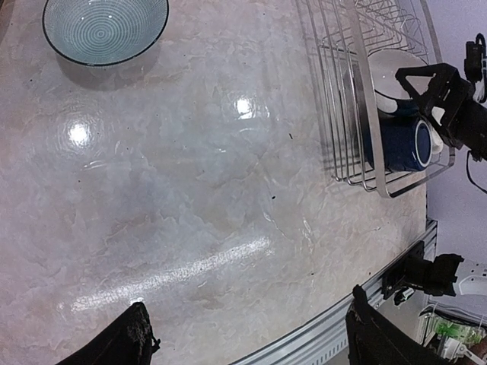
fingertips to the right of the dish rack near 358,37? no
Keeping the bowl near 99,33 where it is, which way must the dish rack near 358,37 be moved to reach it, right or left? left
